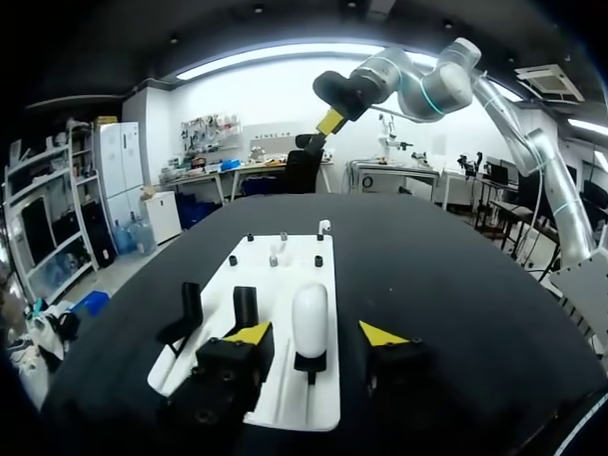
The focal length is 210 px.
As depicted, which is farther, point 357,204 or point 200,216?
point 200,216

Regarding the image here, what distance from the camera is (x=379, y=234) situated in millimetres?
375

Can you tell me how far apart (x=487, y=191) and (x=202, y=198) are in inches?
181.67

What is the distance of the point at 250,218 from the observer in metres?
0.505

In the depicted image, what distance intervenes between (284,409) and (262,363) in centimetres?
6.3

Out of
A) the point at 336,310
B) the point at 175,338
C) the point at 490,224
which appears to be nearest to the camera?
the point at 175,338

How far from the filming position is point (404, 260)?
11.19 inches

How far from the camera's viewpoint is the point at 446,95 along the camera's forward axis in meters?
0.276

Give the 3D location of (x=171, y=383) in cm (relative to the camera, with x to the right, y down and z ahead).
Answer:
(-11.1, 12.0, 10.9)

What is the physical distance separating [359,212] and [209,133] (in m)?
3.381

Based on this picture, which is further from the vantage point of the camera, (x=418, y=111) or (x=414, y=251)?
(x=418, y=111)

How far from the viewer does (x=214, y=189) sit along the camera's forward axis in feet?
10.203

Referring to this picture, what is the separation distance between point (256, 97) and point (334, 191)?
1927 mm

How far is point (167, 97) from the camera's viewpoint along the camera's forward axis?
2740 mm

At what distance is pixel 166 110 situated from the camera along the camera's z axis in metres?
2.806

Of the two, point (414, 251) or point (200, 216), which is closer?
point (414, 251)

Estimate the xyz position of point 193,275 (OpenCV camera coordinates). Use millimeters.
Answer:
(-165, 67, 276)

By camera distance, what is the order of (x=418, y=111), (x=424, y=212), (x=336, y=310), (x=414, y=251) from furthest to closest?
1. (x=424, y=212)
2. (x=418, y=111)
3. (x=414, y=251)
4. (x=336, y=310)

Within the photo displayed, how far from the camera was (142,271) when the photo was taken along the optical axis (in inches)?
11.42

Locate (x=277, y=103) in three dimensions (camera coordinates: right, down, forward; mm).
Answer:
(-427, -1864, 2745)

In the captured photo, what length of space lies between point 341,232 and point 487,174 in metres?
3.069

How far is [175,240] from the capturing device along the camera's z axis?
16.15 inches

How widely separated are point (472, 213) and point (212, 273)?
3907mm
